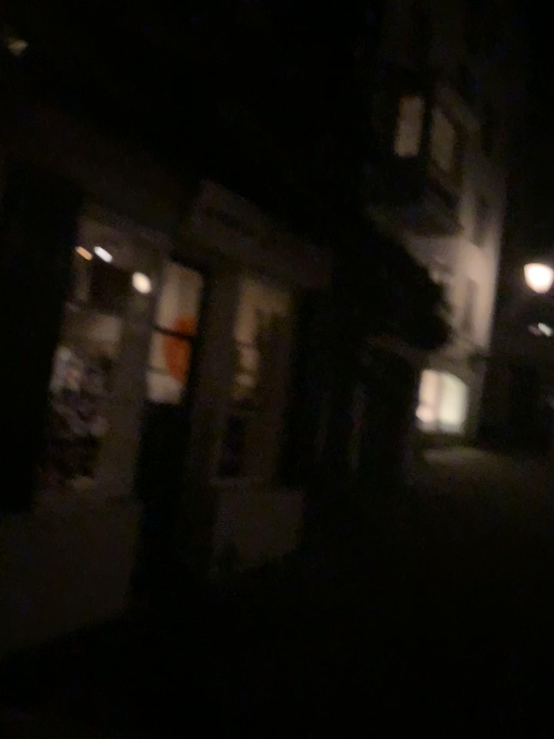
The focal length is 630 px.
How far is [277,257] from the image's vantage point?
4781 millimetres

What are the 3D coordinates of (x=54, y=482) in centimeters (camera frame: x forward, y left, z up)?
(349, 123, -67)

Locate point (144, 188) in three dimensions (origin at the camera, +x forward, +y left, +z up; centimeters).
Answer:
(373, 79, 104)

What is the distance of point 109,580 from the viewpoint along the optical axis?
3.79 meters

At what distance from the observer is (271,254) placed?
472 cm

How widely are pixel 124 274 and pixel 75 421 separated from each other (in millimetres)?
945

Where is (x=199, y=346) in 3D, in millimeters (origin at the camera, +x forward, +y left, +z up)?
(4723, 581, 114)

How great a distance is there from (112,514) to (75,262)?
154 centimetres

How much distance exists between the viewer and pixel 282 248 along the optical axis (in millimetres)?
4758

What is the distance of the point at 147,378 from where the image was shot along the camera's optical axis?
428 cm

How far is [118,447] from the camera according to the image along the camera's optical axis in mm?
4023

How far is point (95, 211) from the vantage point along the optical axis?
11.6ft

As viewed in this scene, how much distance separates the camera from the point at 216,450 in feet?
15.6

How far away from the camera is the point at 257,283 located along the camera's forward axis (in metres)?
4.78
